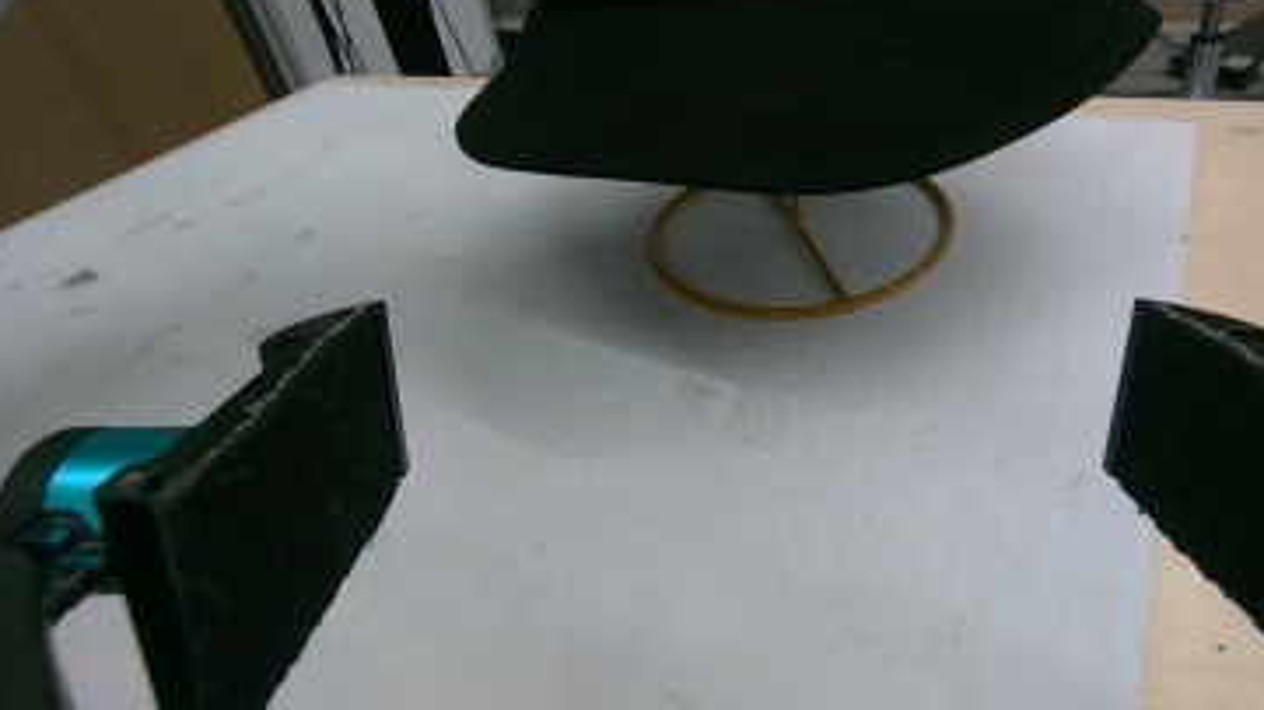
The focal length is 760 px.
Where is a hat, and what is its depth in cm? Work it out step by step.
Position in the image: (810, 33)
Edge pixels: (523, 33), (1153, 33)
Span in the image = 1153 - 523 = 630 px
Real span ≈ 21.6 cm
Distance = focal length * real span / span in the image = 760 * 21.6 / 630 = 26.1 cm
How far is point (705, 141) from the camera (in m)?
0.23
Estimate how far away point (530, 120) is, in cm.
25.9
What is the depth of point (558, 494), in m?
0.27
